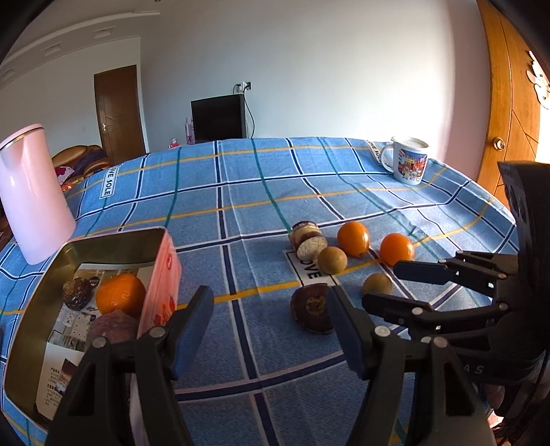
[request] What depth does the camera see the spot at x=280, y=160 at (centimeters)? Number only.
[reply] 41.3
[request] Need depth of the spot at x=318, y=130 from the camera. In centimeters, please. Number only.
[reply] 129.1
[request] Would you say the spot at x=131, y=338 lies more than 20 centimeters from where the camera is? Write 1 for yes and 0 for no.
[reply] 0
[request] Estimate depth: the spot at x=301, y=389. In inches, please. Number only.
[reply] 4.1
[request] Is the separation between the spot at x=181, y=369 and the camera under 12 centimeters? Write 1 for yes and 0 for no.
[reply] 1
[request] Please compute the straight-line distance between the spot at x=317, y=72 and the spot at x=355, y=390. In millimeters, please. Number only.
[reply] 1463
